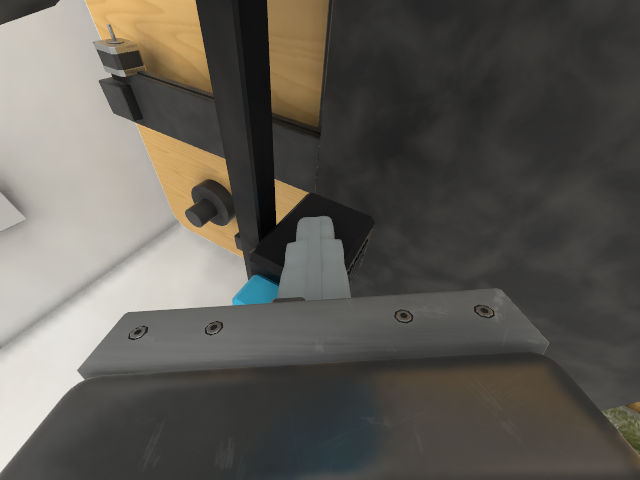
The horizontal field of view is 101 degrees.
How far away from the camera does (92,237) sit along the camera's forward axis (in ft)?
2.03

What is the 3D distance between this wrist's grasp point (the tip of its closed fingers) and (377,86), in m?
0.13

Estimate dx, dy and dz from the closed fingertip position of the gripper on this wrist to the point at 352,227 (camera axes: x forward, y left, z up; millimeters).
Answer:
(19, -25, 3)

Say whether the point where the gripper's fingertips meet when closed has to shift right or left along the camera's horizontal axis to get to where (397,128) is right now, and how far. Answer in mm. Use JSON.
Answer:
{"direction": "right", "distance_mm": 67}

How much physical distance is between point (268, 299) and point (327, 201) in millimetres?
87

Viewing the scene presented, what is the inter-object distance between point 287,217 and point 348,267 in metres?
0.06

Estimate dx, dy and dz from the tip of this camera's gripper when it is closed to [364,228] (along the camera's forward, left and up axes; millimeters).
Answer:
(20, -33, 2)

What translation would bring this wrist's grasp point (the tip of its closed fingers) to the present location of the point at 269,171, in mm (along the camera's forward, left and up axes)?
(-10, 27, 34)

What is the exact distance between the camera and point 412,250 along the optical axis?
0.973 feet

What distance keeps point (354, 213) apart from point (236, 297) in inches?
3.89

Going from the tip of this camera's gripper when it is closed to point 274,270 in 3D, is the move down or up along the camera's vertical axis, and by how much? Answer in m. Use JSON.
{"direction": "down", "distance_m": 0.023}

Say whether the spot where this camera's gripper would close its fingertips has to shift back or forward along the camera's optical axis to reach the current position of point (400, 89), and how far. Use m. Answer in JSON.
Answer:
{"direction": "forward", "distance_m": 0.040}

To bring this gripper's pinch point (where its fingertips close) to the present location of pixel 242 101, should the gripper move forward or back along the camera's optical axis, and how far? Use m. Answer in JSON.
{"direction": "back", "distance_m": 0.049}

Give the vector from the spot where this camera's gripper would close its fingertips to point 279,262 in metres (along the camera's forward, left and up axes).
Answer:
(-0.007, 0.021, -0.019)

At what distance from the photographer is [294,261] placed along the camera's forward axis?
0.12 metres

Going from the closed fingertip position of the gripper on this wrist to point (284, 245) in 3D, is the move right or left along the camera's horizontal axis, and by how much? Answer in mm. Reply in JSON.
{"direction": "left", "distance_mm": 20}

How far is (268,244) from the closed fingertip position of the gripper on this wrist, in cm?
3.1

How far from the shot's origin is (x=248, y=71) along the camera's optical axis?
109mm

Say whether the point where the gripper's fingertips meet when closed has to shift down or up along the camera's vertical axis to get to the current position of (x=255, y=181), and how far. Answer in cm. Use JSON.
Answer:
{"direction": "up", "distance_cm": 2.7}

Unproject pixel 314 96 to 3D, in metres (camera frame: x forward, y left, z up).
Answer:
(0.334, 0.007, 0.180)
